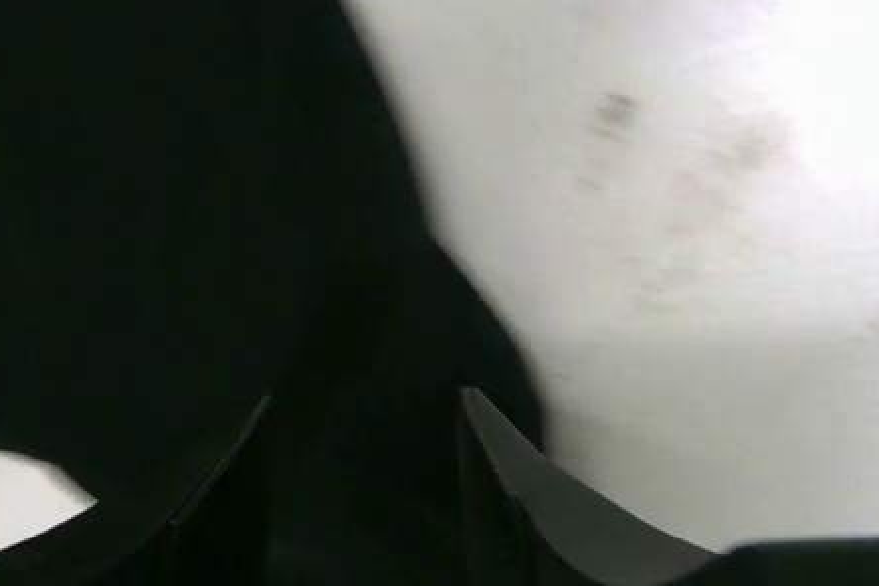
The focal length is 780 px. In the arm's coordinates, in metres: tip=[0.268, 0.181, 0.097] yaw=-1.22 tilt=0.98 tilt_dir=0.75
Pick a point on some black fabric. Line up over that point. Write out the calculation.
Black fabric: at (64, 62)
Going straight down, the gripper lands at: (502, 378)
Gap right in the picture ≈ -0.155 m
Gap up in the picture ≈ 0.107 m
Picture right, in the arm's axes = (cos(yaw), sin(yaw)) = (cos(-1.22), sin(-1.22)) = (0.344, -0.939)
Picture up, in the arm's axes = (-sin(yaw), cos(yaw)) = (0.939, 0.344)
Move = gap right × picture right + gap up × picture up = -0.155 × (0.344, -0.939) + 0.107 × (0.939, 0.344) = (0.047, 0.182) m
Goal = tip + move = (0.268, 0.181) + (0.047, 0.182) = (0.315, 0.363) m
Distance to move = √(0.047² + 0.182²) = 0.188 m
Lined up before the move (within 0.02 m)? 0.188 ≥ 0.02, so no
